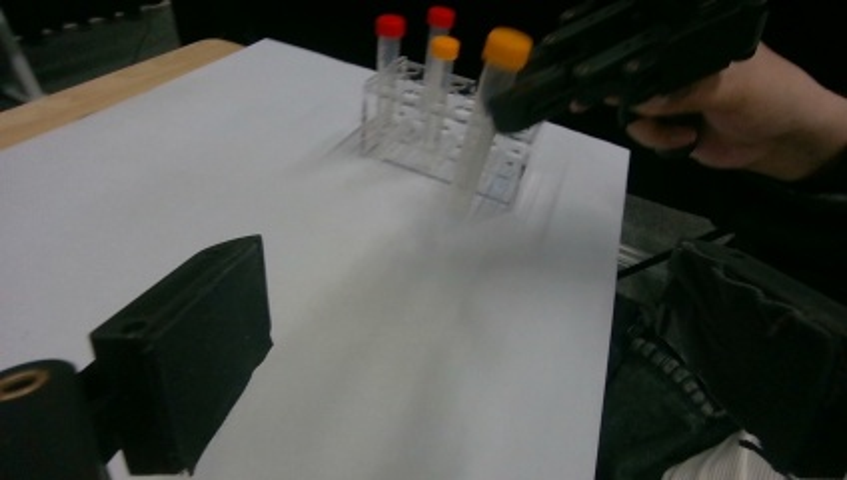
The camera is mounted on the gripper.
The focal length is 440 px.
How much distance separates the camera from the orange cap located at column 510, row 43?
around 20.2cm
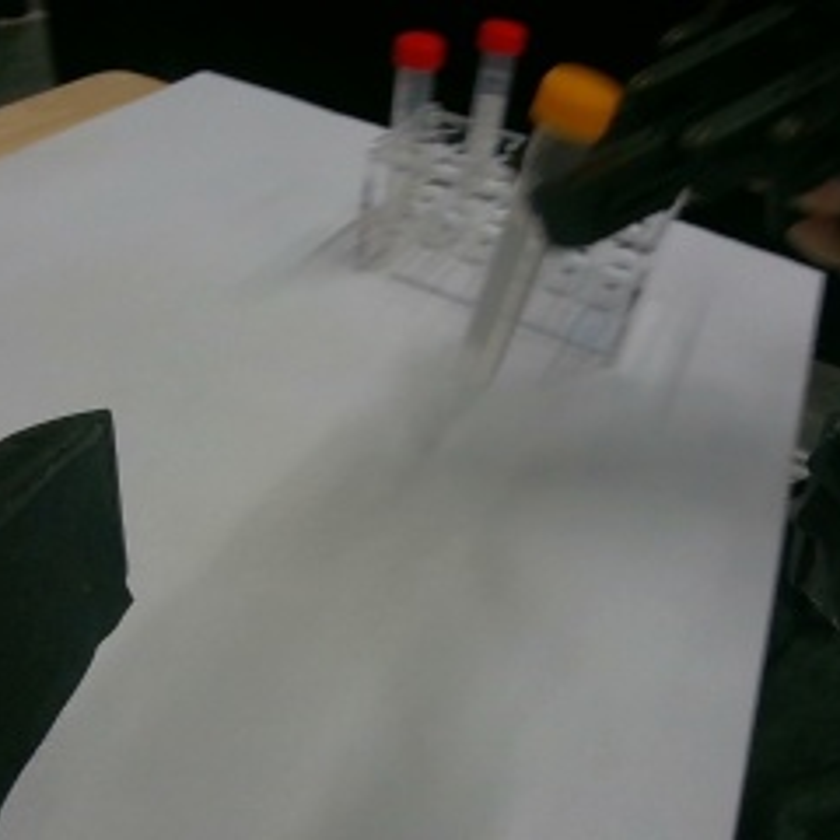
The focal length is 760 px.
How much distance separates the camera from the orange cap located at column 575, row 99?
around 20.4cm
